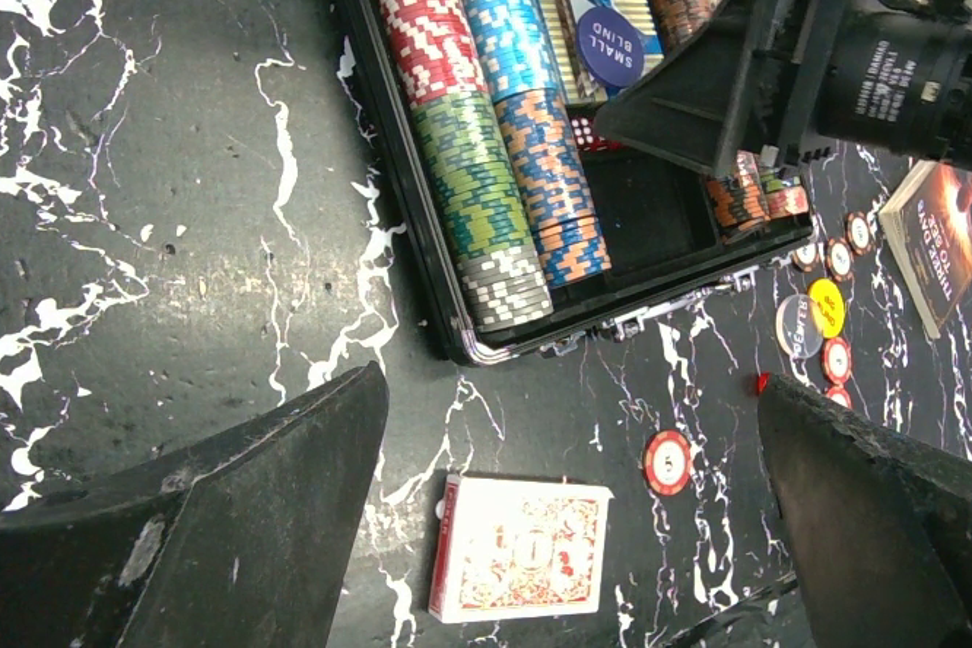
[request] If I wanted my jaws lined up with the yellow disc at <826, 294>, how far would I slide sideways in cm? Answer in a sentence.
[reply] The arm's lateral step to align the jaws with the yellow disc at <826, 294> is 21.1 cm to the right.
[request] Determine if the end effector, advanced 20 cm along its pointing direction, would still be short of the yellow disc at <826, 294>. True or false?
[reply] True.
